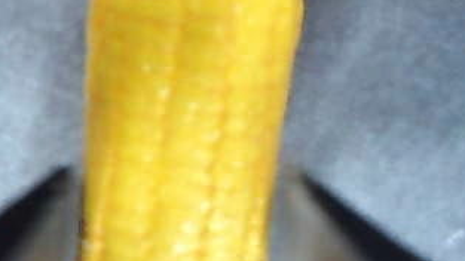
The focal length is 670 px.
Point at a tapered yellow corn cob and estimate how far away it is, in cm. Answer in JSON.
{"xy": [195, 21], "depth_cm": 11.1}
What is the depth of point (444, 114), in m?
0.14
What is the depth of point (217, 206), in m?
0.12
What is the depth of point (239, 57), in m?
0.11
